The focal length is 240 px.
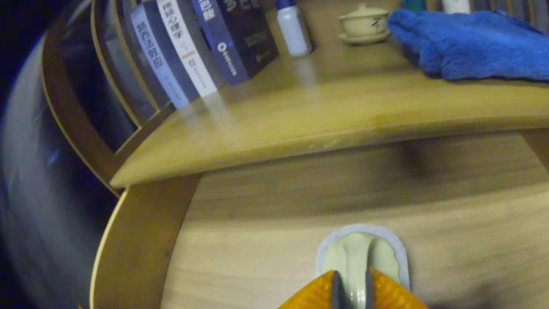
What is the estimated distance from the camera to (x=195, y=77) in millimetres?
347

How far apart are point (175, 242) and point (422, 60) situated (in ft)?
1.210

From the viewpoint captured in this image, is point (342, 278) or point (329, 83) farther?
point (329, 83)

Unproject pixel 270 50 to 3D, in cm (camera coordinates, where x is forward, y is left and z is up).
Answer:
(40.7, 2.2, 21.9)

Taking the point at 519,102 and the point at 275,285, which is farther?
the point at 275,285

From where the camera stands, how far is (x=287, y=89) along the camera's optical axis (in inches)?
9.67

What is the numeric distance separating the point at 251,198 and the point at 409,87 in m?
0.232

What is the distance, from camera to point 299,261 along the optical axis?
0.207 m

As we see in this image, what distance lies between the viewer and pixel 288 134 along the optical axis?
167 mm

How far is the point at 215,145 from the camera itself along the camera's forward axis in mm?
201

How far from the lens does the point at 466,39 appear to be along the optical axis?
11.9 centimetres

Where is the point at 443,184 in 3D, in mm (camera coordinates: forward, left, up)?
(203, -175, -33)

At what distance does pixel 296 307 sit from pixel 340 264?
56 millimetres

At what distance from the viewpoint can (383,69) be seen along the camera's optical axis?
213 millimetres

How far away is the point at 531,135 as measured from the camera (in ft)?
0.529

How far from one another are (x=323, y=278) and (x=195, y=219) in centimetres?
24.1

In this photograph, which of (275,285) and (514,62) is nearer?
(514,62)

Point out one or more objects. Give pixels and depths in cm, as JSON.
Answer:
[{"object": "countertop", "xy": [347, 116], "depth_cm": 15.8}, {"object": "blue towel", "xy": [486, 47], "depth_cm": 11.1}]
